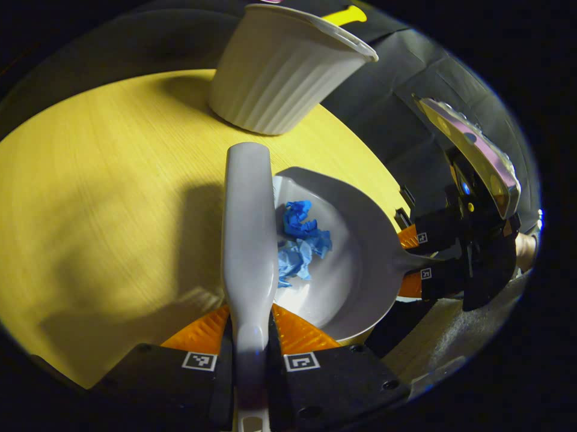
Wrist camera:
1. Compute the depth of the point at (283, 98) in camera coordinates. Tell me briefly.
Close to 8.2 inches.
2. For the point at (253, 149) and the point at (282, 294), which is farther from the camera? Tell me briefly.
The point at (282, 294) sits farther back.
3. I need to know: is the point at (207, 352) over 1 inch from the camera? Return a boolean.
True
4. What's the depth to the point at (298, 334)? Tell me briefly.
Depth: 3.4 inches.
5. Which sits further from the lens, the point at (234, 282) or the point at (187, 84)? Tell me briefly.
The point at (187, 84), I'd say.
